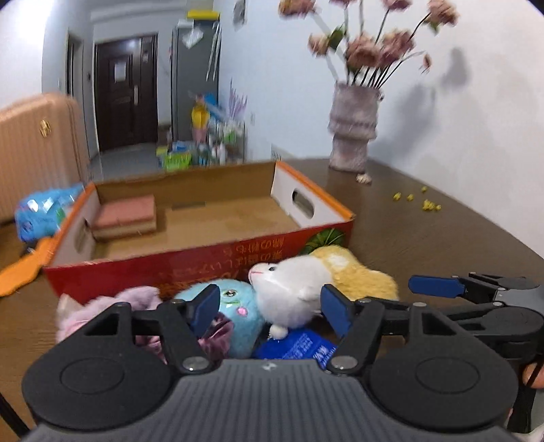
distance from camera to the open red cardboard box @ [204, 259]?
Roughly 22.3 cm from the viewpoint.
Say which is more distant from the camera: point [379, 269] or point [265, 306].
Point [379, 269] is the farther one.
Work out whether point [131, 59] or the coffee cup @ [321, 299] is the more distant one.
No coffee cup in view, so I can't say.
Depth comparison between point [149, 145] and point [333, 41]: which is farther?
Point [149, 145] is farther.
